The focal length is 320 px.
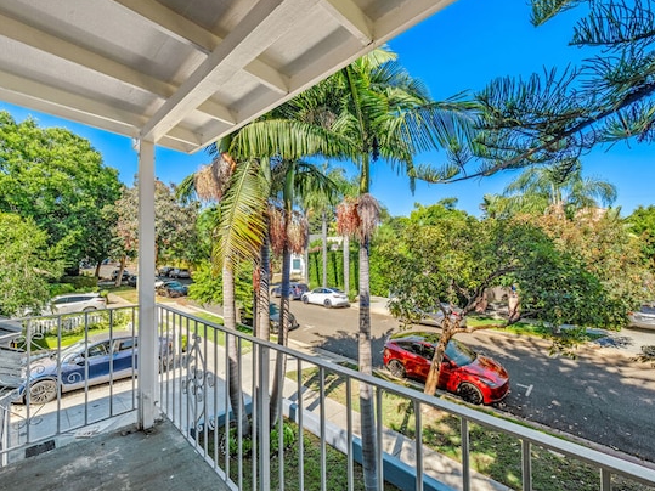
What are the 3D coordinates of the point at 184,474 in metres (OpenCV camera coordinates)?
(-0.86, 1.39, 1.99)

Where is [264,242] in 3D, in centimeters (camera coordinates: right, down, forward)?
(-99, -5, 520)

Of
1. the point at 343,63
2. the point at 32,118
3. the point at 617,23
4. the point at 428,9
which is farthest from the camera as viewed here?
the point at 32,118

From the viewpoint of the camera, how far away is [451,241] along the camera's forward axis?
18.6ft

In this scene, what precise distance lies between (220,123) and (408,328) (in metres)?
10.1

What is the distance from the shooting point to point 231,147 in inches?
190

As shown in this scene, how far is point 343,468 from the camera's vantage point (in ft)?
14.1

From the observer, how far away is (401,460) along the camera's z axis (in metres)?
4.31

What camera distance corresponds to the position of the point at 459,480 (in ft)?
12.9

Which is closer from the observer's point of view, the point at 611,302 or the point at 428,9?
the point at 428,9

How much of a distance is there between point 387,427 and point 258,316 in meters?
2.82

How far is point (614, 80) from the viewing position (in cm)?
225

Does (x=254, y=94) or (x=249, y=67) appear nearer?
(x=249, y=67)

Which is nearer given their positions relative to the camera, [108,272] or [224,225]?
[224,225]

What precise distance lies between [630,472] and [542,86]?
2.76 metres

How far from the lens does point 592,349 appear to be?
337 inches

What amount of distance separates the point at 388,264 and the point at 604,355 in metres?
7.08

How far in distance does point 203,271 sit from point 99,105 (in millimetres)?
8852

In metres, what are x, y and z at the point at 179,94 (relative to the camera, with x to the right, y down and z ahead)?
(-0.83, -0.85, 1.85)

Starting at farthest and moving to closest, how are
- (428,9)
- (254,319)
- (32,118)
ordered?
(32,118) → (254,319) → (428,9)

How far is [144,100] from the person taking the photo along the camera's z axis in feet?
7.46

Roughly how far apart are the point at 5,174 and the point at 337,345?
58.9ft

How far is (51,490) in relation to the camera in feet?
6.29
